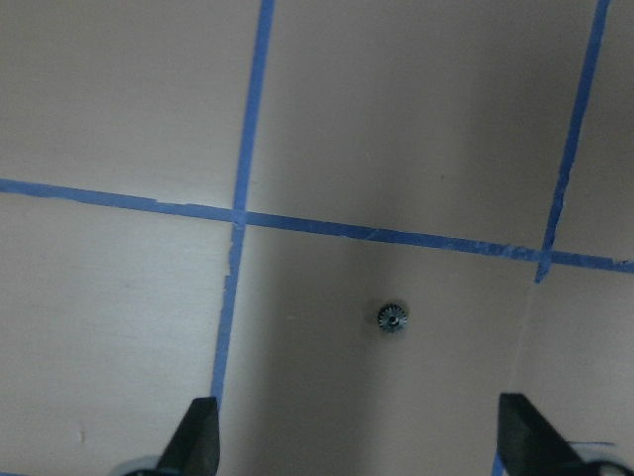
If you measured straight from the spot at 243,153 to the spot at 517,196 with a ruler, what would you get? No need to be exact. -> around 0.21 metres
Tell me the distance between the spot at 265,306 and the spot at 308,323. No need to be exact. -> around 0.04 metres
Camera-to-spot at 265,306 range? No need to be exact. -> around 0.36 metres
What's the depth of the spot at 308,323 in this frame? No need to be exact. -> around 0.37 metres
